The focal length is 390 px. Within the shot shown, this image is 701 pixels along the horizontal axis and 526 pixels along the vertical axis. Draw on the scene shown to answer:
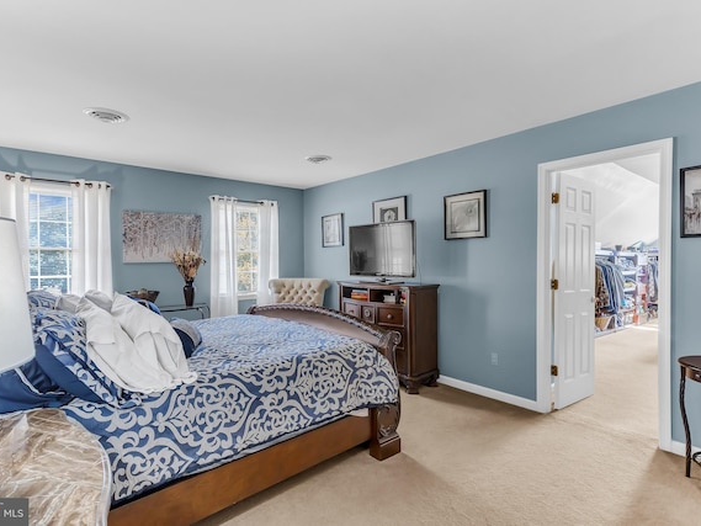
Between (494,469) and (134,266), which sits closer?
(494,469)

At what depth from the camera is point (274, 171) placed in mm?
5004

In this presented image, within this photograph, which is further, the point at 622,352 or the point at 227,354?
the point at 622,352

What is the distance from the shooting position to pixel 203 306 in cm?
504

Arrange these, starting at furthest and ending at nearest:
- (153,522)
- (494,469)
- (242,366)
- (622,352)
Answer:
(622,352)
(494,469)
(242,366)
(153,522)

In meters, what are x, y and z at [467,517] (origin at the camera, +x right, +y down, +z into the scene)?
(0.60, 1.32, 2.04)

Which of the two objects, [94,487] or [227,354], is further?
[227,354]

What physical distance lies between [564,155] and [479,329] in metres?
1.75

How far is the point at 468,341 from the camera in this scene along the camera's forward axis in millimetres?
4052

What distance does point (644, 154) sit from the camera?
2.92 metres

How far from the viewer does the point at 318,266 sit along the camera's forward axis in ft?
19.7

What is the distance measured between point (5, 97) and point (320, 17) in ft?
7.82

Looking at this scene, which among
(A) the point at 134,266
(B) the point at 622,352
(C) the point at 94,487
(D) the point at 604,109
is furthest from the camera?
(B) the point at 622,352

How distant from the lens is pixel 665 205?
108 inches

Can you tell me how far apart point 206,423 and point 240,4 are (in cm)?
193

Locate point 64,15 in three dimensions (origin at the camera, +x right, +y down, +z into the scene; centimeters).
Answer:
(-133, -115, 177)

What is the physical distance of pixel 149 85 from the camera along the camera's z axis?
2.51m

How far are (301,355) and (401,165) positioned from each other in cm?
312

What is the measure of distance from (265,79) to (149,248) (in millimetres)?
3036

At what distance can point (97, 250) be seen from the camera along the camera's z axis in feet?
13.8

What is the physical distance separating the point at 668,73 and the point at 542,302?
5.98 feet

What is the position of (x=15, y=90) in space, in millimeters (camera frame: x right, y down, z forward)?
(-2232, -1148, 2522)

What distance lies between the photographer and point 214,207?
5167 mm
